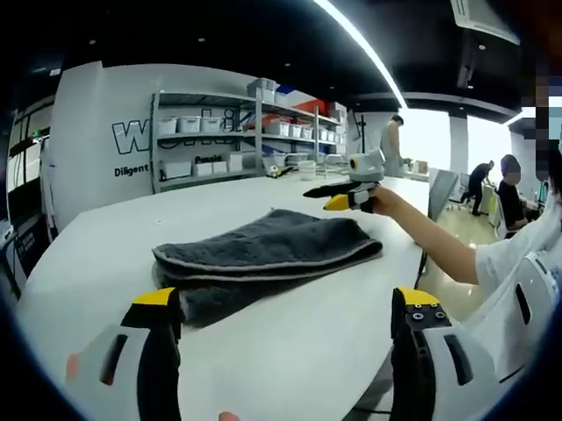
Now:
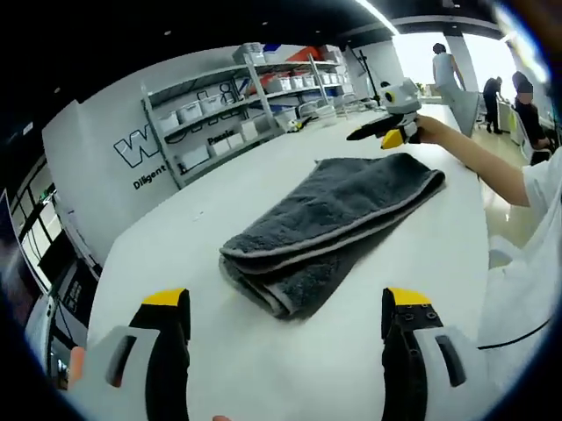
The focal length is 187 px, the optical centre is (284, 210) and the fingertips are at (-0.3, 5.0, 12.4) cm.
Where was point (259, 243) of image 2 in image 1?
[180, 254]
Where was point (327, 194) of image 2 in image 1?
[255, 237]
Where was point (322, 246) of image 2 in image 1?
[230, 274]
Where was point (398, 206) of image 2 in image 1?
[318, 263]
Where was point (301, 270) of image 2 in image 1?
[204, 287]
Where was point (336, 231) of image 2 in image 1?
[246, 267]
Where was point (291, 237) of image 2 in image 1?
[208, 259]
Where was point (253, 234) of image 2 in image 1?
[180, 247]
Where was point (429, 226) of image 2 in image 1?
[346, 289]
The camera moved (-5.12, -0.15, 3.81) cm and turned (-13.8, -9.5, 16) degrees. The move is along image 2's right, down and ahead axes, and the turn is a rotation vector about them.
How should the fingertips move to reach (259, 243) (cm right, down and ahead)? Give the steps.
Match in image 1: (180, 254)
Lens distortion: too large to triangulate
Estimated depth ≈ 18.0 cm
Right of the camera ≈ -2.5 cm
Down from the camera ≈ 3.3 cm
Offset = (right, down, depth) - fingertips = (-2.5, 3.3, 18.0) - (-0.3, 5.0, 12.4) = (-2.2, -1.7, 5.6) cm
Between the fingers? no
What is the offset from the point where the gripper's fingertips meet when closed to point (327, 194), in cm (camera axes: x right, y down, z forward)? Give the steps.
Match in image 1: (255, 237)
Lens distortion: small
Corrected for the turn = (255, 237) rotated by (13.8, 9.5, -16) degrees = (288, 195)
Shift in x = 288 - 327 = -39 px
Pixels from centre = 288 - 284 = 4 px
Depth = (focal length · move right - pixels from centre · move ahead) / shift = (187 · (-5.12) - 4 · 3.81) / (-39) = (-957.44 - 15.24) / (-39) = -972.68 / (-39) = 24.9 cm
Right of the camera = (x - centre x) · depth / focal length = (327 - 284) · 24.9 / 187 = 5.7 cm
Down from the camera = (y - centre y) · depth / focal length = (194 - 210) · 24.9 / 187 = -2.1 cm
Offset = (right, down, depth) - fingertips = (5.7, -2.1, 24.9) - (-0.3, 5.0, 12.4) = (6.0, -7.1, 12.5) cm
Between the fingers? no
